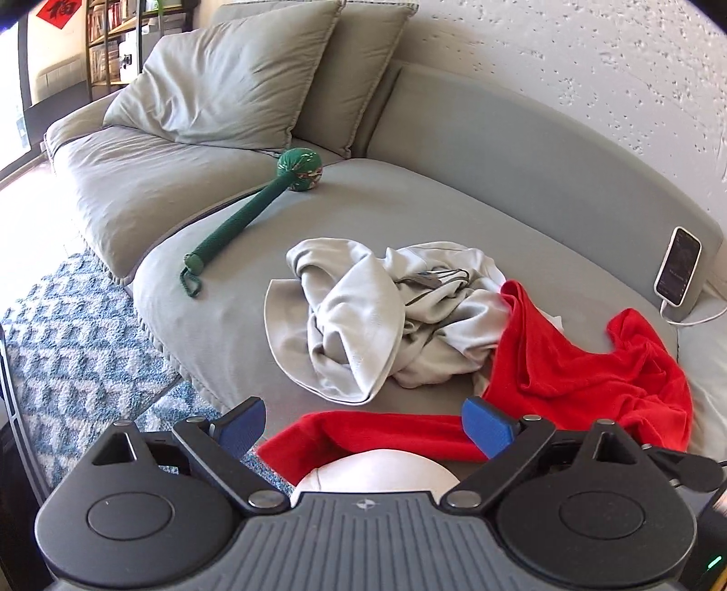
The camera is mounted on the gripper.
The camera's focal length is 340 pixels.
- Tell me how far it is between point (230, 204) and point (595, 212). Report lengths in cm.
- about 73.3 cm
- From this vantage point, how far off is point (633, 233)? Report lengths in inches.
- about 20.8 in
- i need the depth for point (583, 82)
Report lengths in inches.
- about 20.4 in
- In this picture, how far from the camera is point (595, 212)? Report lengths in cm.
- about 56.3 cm
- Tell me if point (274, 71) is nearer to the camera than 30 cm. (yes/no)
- no
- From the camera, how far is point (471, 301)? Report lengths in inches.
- about 12.2 in
